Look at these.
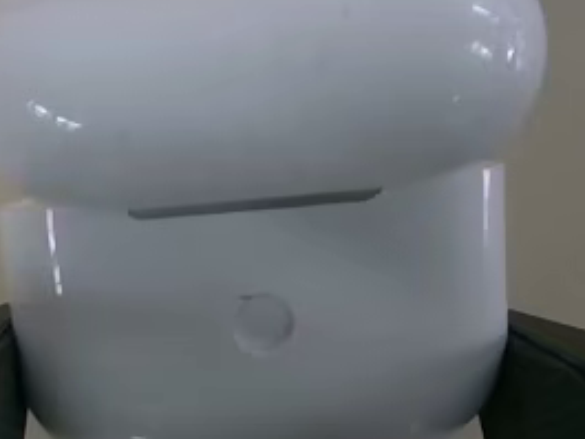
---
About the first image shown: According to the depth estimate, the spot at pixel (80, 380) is 8.4 centimeters from the camera.
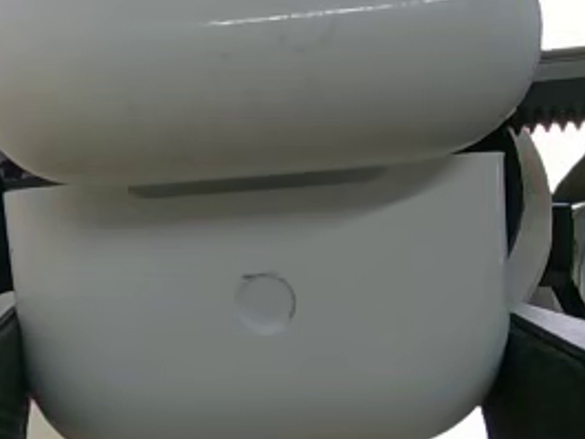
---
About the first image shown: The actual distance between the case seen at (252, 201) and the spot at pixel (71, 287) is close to 1.9 centimeters.
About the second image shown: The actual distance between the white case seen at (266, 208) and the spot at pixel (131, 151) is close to 1.6 centimeters.
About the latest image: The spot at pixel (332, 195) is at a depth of 8.5 centimeters.
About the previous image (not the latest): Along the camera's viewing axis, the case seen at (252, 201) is 7.9 centimeters out.
